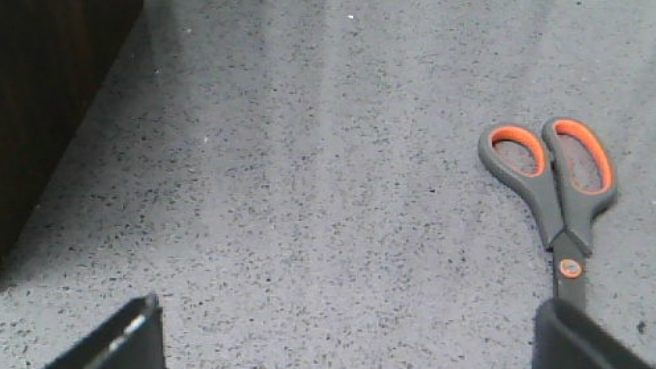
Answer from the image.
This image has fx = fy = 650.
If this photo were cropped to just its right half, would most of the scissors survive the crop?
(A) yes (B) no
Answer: A
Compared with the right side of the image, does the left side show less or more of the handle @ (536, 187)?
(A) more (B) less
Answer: B
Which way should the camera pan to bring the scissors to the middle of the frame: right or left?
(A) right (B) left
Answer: A
